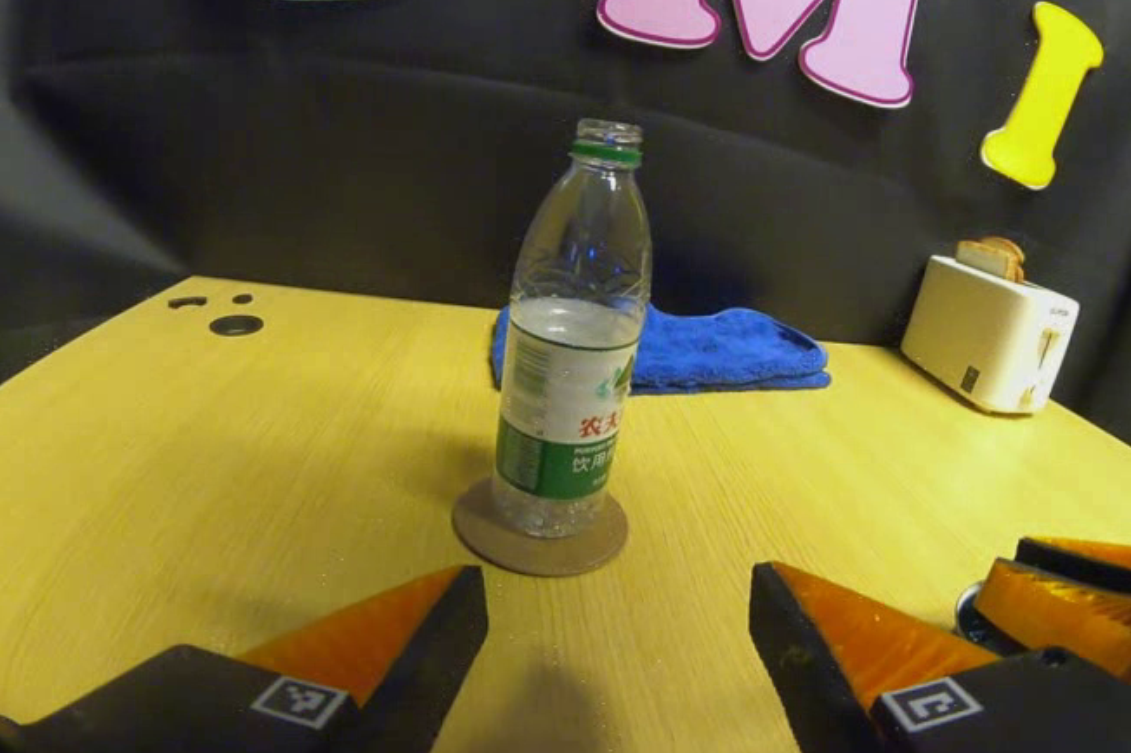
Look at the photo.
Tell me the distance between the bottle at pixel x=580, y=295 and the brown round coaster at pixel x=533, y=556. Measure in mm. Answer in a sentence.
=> In the real scene, the bottle at pixel x=580, y=295 and the brown round coaster at pixel x=533, y=556 are separated by 74 millimetres, point to point.
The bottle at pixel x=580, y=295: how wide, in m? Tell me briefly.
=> The bottle at pixel x=580, y=295 measures 0.025 metres across.
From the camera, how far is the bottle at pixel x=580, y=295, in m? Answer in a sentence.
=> Measured from the camera, the bottle at pixel x=580, y=295 is 0.102 metres away.
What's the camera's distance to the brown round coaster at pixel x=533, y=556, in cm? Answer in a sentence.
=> The camera sees the brown round coaster at pixel x=533, y=556 at a depth of 12.2 centimetres.
